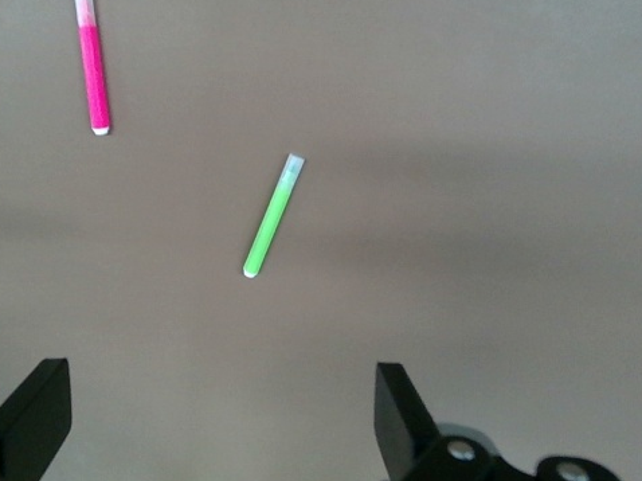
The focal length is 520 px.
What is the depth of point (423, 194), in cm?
51.9
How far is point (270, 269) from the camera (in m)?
0.537
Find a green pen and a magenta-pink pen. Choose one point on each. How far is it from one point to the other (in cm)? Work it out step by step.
Green pen: pixel (290, 173), depth ≈ 50.4 cm
Magenta-pink pen: pixel (90, 43), depth ≈ 46.5 cm
Gap across the image ≈ 21.6 cm
Depth gap = 50.4 − 46.5 = 3.9 cm
Total distance = √(gap across the image² + depth gap²) = √(21.6² + 3.9²) = 21.9 cm
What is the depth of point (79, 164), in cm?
50.2
